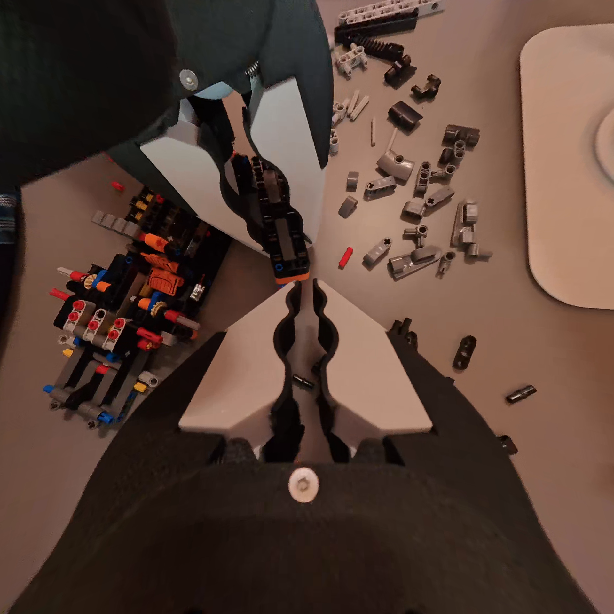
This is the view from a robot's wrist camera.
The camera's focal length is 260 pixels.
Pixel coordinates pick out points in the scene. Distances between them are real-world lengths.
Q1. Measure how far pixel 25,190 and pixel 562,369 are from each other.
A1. 0.459 m

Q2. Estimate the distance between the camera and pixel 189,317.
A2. 0.193 m

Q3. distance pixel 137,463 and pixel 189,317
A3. 0.148 m

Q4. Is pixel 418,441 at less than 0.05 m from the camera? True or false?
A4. False

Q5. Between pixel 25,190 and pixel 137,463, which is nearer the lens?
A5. Pixel 137,463

